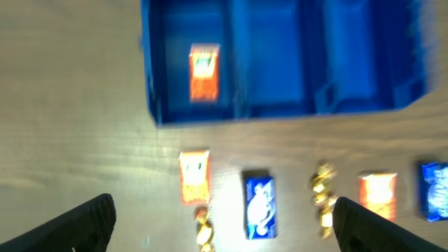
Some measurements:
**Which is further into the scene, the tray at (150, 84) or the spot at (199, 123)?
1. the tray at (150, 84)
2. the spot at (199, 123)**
2. the spot at (199, 123)

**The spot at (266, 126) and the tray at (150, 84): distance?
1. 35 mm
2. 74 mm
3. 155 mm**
3. 155 mm

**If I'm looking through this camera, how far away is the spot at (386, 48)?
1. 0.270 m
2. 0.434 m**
1. 0.270 m

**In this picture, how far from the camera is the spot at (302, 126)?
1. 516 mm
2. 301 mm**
2. 301 mm

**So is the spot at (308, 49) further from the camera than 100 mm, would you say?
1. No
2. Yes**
2. Yes

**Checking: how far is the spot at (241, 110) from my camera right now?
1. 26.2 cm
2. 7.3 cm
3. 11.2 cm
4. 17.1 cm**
1. 26.2 cm

